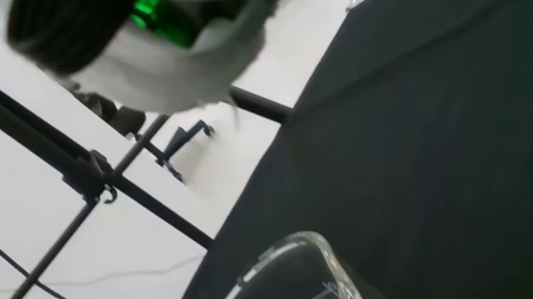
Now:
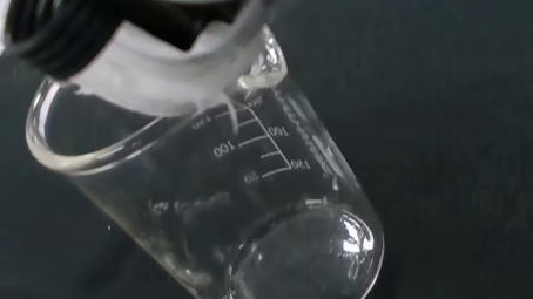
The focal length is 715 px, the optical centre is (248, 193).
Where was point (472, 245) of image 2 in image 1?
out of view
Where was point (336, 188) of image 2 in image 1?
out of view
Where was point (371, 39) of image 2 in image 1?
[484, 225]
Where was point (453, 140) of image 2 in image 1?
out of view
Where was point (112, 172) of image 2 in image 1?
out of view
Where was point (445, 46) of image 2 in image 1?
out of view
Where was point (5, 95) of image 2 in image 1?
out of view
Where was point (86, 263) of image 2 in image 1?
out of view
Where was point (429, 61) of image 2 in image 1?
out of view
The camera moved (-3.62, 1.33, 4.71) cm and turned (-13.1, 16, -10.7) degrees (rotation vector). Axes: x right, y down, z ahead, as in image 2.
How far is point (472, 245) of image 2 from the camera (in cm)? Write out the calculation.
In image 1: out of view, so can't triangulate
Estimated depth ~ 21.6 cm
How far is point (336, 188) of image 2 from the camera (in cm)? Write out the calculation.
In image 1: out of view, so can't triangulate
Estimated depth ~ 22.5 cm
